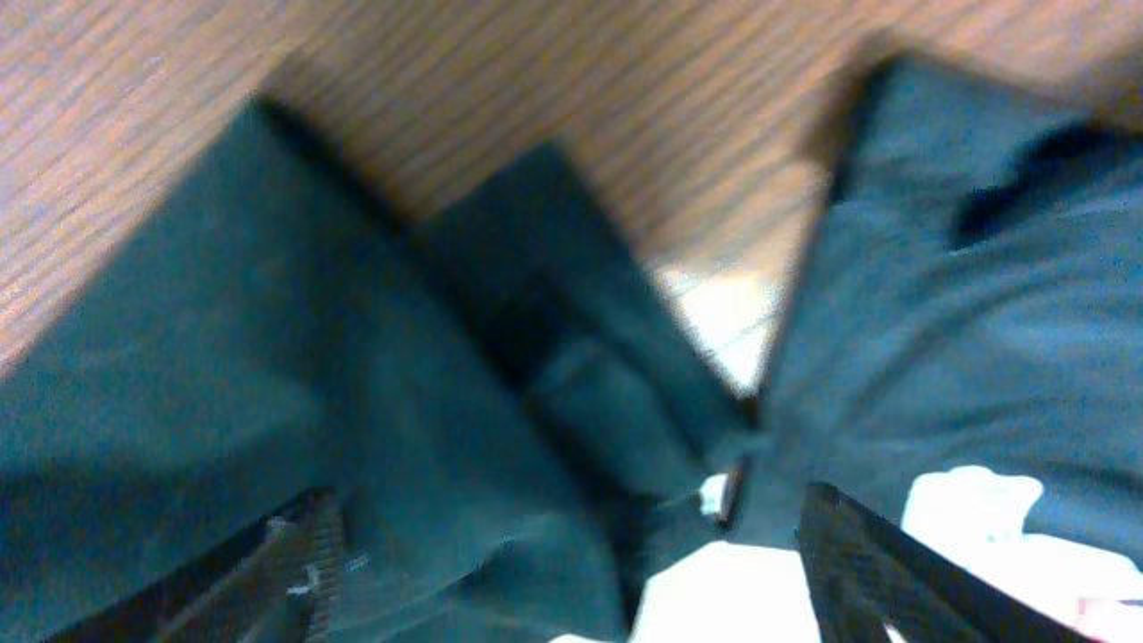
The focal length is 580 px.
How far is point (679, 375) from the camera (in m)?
0.146
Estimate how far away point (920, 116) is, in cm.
11.8
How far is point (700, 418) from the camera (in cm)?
14.9
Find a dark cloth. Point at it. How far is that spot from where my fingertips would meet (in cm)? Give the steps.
Where the fingertips would meet: pixel (565, 531), depth ≈ 9.5 cm
Dark cloth: pixel (958, 354), depth ≈ 14.0 cm
Forward = object depth − fingertip depth = 14.0 − 9.5 = 4.5 cm
Right of the fingertips ≈ 9.6 cm
Down from the fingertips ≈ -2.6 cm
Straight-line distance = √(forward² + right² + down²) = √(4.5² + 9.6² + (-2.6)²) = 10.9 cm
